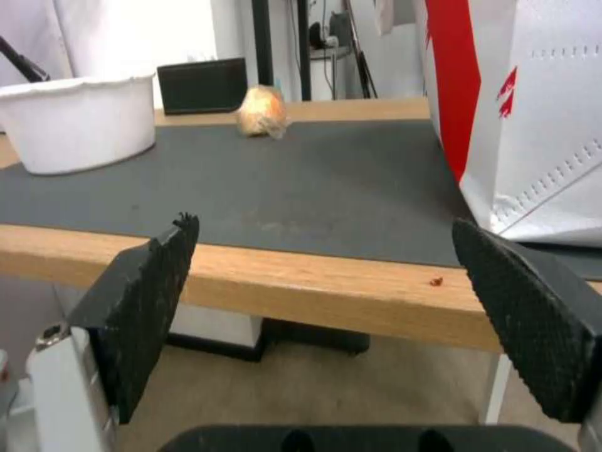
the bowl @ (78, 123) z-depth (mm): 423
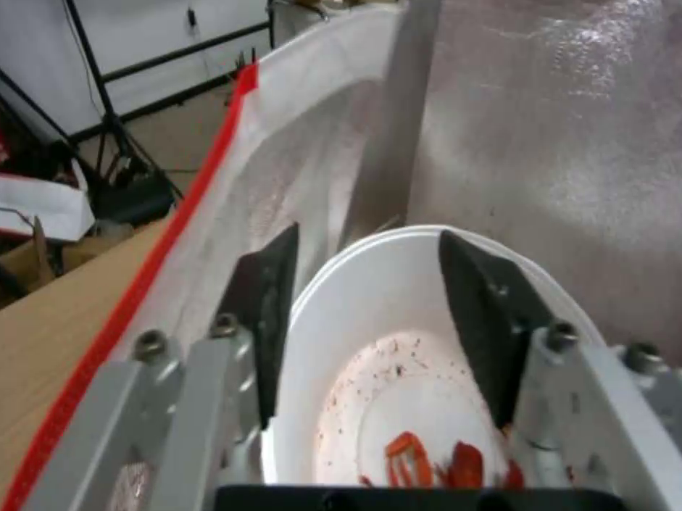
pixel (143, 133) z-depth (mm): 2432
